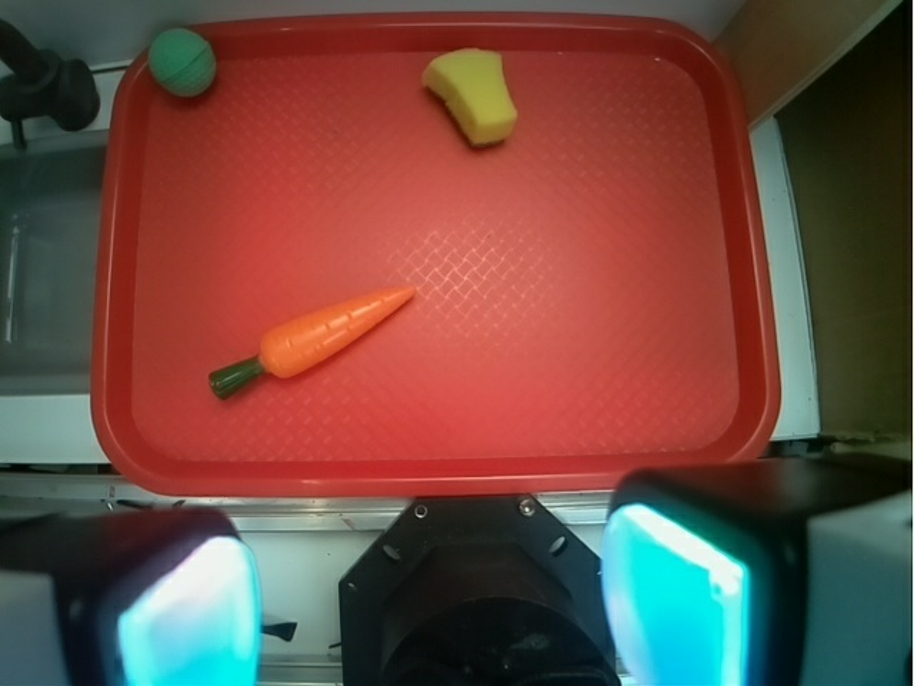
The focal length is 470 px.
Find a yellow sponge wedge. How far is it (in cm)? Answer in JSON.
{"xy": [473, 95], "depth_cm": 28.6}
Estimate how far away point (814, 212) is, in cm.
30.0
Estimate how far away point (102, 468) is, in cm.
28.9
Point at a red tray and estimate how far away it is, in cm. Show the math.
Pixel: (601, 358)
Opposite edges: (99, 261), (763, 248)
Size in the image = √((763 - 99)² + (261 - 248)²) = 664 px
Actual size ≈ 41.1 cm
Distance from the camera = focal length · actual size / size in the image = 470 · 41.1 / 664 = 29.1 cm
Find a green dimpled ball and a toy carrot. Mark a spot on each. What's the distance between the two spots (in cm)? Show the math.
Green dimpled ball: pixel (182, 62), depth ≈ 27.7 cm
Toy carrot: pixel (319, 336), depth ≈ 27.4 cm
Gap in the image plane ≈ 19.4 cm
Depth gap = 27.7 - 27.4 = 0.3 cm
Straight-line distance = √(gap in the image plane² + depth gap²) = √(19.4² + 0.3²) = 19.4 cm
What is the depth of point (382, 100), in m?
0.305
